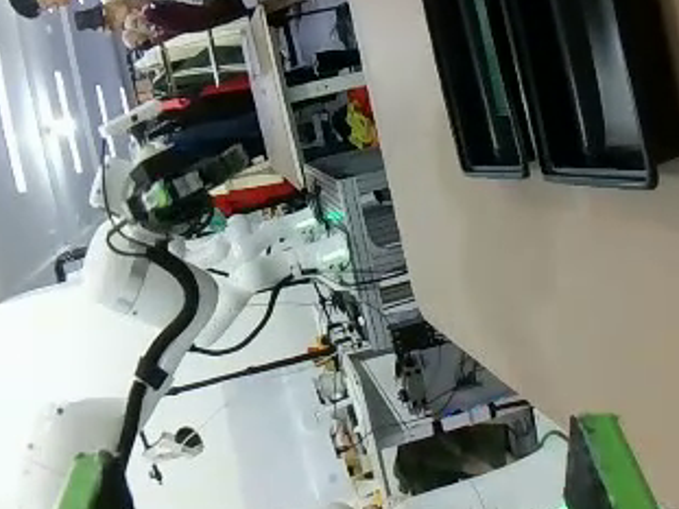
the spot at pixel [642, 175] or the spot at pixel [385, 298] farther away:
spot at pixel [385, 298]
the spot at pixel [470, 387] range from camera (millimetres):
3353
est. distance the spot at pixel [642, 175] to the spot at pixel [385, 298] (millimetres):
2362
